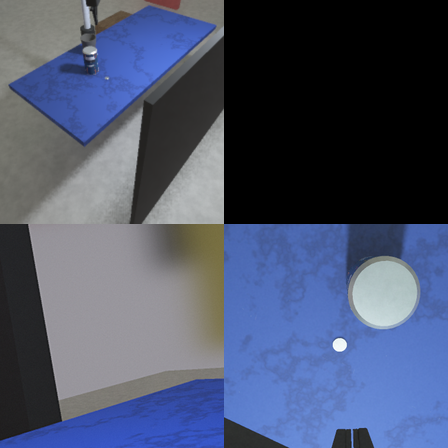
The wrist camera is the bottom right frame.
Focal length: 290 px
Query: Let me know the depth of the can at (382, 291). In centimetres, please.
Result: 25.5 cm
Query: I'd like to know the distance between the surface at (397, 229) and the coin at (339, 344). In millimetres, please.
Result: 166 mm
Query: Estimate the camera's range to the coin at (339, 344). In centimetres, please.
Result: 39.4 cm
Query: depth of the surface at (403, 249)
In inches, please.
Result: 14.3 in
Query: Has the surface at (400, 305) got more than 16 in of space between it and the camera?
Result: nope
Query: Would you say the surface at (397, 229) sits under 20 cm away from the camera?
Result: nope
